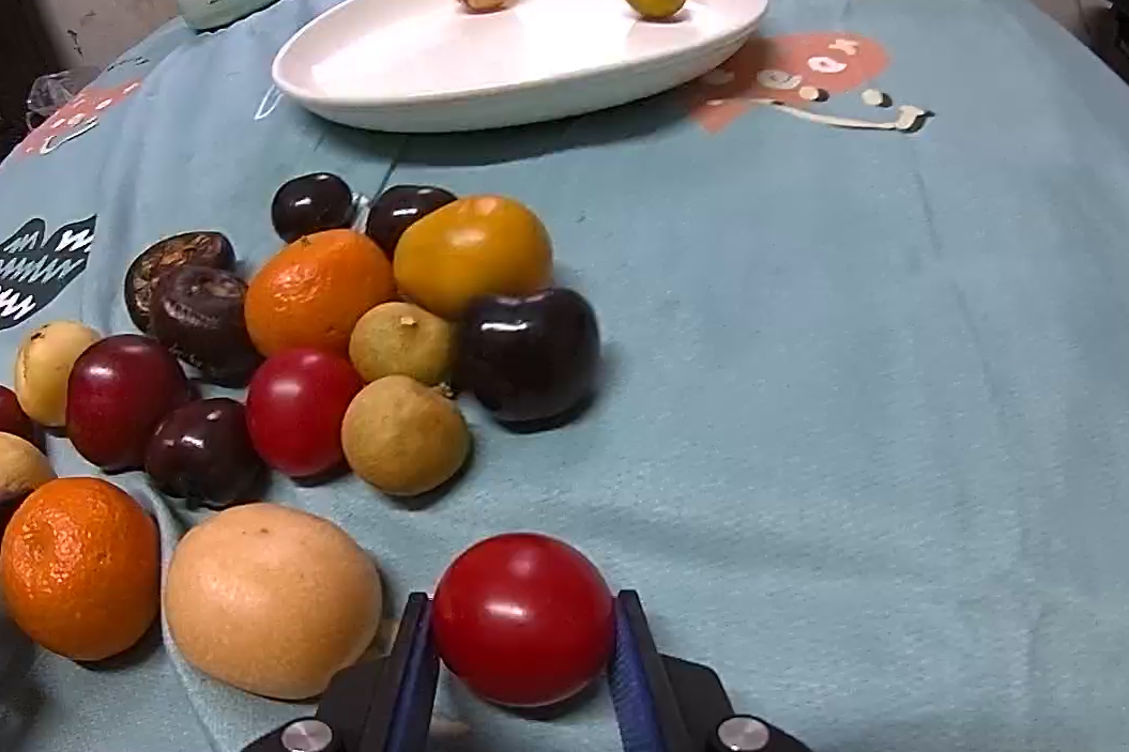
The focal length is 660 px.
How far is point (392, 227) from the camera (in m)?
0.195
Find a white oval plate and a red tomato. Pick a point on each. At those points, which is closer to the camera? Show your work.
White oval plate: at (428, 78), depth ≈ 29.3 cm
Red tomato: at (524, 619), depth ≈ 10.2 cm
Comparison: 10.2 < 29.3
Closer: red tomato
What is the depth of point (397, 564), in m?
0.145
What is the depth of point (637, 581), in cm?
13.2
